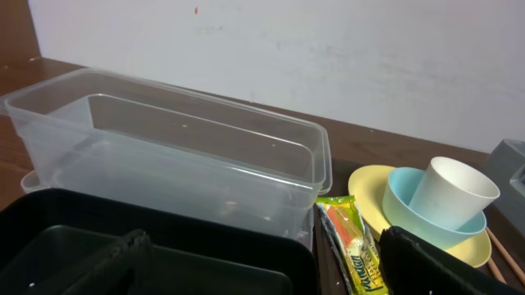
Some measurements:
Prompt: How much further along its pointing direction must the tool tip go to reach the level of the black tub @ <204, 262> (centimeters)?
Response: 10.9 cm.

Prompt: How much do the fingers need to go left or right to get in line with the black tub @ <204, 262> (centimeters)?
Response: Left 5.7 cm.

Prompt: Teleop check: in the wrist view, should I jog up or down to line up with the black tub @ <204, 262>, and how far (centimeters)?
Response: Down 13.8 cm.

